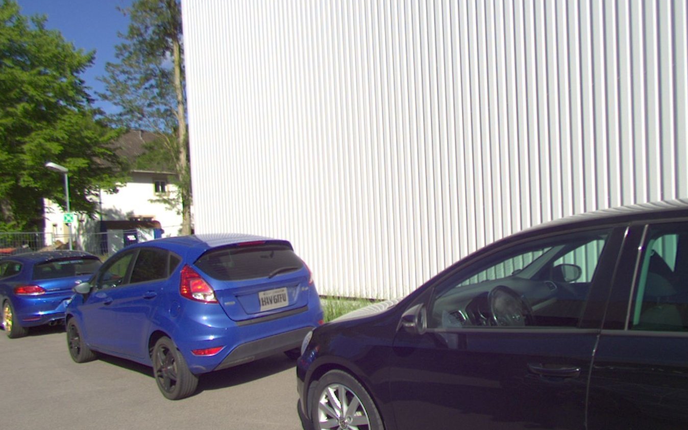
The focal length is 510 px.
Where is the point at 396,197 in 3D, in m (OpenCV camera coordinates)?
(0.91, -0.28, 8.64)

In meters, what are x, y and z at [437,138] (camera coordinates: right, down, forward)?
(1.49, -1.16, 8.04)

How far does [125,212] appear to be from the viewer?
1761 inches

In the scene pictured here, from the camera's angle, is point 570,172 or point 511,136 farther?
point 511,136

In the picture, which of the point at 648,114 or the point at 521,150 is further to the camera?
the point at 521,150

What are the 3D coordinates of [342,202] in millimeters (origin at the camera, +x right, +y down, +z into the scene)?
(-17, -223, 9612)

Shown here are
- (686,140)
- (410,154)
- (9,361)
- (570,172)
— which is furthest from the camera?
(410,154)

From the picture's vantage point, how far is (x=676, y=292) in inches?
119

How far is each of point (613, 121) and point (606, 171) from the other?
582 mm

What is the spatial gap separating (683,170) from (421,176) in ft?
12.1

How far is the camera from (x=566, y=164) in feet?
21.4

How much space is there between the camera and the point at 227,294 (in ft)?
14.7

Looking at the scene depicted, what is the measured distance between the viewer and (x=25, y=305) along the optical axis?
26.9 feet

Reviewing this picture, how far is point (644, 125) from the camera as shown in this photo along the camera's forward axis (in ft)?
19.2

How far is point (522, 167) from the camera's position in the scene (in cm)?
703

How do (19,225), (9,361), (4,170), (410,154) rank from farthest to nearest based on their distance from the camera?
(19,225), (4,170), (410,154), (9,361)

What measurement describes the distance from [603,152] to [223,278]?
15.5 feet

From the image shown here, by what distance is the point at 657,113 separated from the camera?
582cm

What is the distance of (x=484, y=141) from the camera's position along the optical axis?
743 centimetres

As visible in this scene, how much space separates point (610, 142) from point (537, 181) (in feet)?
3.34

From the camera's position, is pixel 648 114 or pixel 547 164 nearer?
pixel 648 114

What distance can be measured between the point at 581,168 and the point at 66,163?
2900 cm

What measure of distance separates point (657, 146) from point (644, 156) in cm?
18
